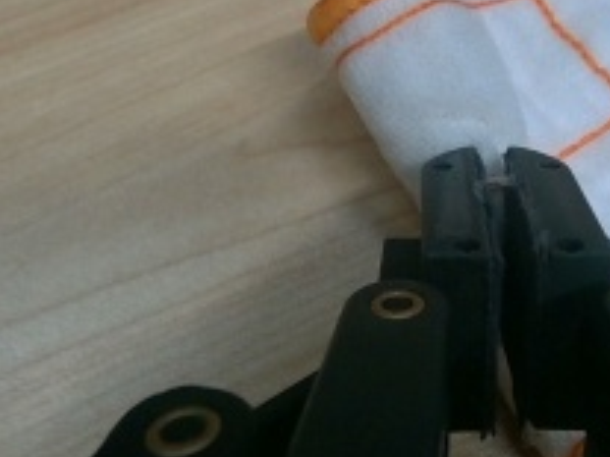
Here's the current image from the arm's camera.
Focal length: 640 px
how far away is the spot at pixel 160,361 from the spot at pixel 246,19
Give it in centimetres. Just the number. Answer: 6.8
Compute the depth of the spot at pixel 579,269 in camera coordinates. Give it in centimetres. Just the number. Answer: 6.9
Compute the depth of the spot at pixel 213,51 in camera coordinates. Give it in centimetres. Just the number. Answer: 12.9
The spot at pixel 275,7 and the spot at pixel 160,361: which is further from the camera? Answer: spot at pixel 275,7
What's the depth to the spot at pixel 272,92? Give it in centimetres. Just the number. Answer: 12.5
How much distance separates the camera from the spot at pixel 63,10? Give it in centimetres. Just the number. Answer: 13.2
